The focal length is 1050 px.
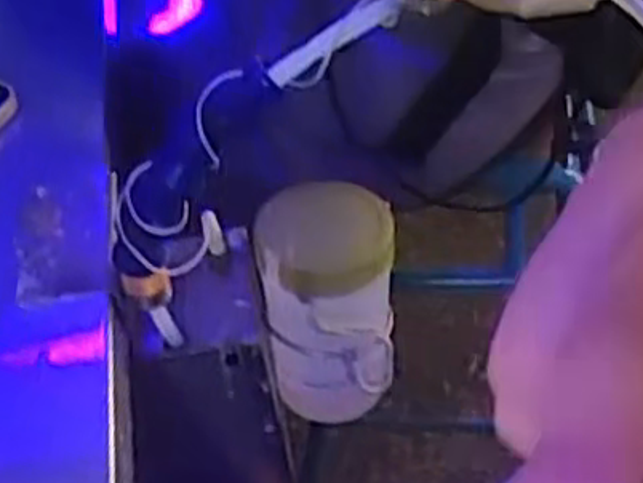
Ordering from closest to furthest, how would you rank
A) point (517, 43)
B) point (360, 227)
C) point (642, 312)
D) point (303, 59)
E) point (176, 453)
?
point (642, 312) < point (303, 59) < point (360, 227) < point (176, 453) < point (517, 43)

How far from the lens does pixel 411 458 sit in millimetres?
1310

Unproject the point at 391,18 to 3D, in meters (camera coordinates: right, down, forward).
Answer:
(0.027, -0.085, 0.403)

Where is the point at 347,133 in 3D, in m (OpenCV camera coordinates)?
(0.020, -0.083, 0.807)

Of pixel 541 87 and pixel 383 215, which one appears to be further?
pixel 541 87

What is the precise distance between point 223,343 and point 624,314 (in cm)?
43.0

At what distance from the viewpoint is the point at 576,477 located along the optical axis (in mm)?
137

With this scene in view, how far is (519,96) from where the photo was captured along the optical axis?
2.614 ft

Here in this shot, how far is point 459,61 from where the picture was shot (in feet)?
2.569

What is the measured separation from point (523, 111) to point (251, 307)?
1.091 ft

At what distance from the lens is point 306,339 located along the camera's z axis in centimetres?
59.4

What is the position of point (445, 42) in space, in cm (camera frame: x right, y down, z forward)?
(9.0, -14.4, 76.1)

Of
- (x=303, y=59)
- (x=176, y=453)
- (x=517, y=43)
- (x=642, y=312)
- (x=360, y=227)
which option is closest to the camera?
(x=642, y=312)

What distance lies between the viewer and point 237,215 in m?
0.826

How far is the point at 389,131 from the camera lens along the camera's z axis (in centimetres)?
82.2

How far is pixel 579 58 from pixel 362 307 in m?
0.347

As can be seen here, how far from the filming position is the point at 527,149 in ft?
2.780

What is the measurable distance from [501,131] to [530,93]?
0.120 ft

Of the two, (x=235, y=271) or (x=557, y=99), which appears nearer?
(x=235, y=271)

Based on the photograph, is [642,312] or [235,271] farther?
[235,271]

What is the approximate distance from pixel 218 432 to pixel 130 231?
19.4 cm

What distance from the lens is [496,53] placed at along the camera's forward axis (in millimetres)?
792

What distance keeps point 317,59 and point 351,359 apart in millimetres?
227
